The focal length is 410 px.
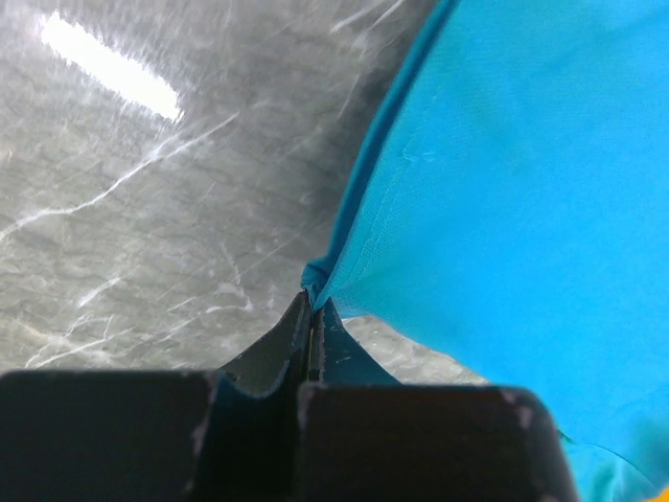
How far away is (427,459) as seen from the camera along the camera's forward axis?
1.17 inches

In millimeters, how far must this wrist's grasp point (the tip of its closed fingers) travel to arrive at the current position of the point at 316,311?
25

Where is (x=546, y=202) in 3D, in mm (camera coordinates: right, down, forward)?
(114, -27, 217)

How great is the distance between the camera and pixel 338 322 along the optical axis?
114 mm

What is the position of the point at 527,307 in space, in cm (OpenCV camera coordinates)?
(12.3, 3.4, 25.7)

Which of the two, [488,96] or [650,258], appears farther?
[650,258]

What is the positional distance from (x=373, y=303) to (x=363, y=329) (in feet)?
0.10

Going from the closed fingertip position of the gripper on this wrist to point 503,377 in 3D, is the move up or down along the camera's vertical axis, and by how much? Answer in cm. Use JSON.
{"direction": "down", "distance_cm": 7.0}

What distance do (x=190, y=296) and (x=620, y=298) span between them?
267mm

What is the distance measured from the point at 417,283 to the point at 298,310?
0.12 meters

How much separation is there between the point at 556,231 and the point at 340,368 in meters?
0.20

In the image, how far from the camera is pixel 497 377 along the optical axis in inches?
11.31

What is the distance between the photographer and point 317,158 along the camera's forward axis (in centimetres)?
18.4

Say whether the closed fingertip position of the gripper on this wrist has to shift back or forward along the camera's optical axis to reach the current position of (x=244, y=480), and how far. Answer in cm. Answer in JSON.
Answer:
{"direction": "back", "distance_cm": 10.0}

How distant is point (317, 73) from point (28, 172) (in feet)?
0.40

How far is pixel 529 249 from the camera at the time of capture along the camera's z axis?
9.13 inches

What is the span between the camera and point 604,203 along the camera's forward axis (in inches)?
8.81

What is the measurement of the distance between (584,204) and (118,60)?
233mm

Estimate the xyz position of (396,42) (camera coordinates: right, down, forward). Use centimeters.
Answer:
(2.6, -8.5, 16.4)

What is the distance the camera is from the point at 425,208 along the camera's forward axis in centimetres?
20.5

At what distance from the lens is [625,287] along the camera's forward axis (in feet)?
0.85

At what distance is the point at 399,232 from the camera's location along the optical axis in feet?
0.68

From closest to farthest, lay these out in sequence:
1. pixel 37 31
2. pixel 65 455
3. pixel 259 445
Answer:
1. pixel 65 455
2. pixel 259 445
3. pixel 37 31

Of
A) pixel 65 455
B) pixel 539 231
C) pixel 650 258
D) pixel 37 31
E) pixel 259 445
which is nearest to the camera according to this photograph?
pixel 65 455

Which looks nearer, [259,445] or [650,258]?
[259,445]

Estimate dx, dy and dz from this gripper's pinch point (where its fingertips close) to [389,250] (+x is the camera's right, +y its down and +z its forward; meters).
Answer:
(0.035, -0.019, 0.063)
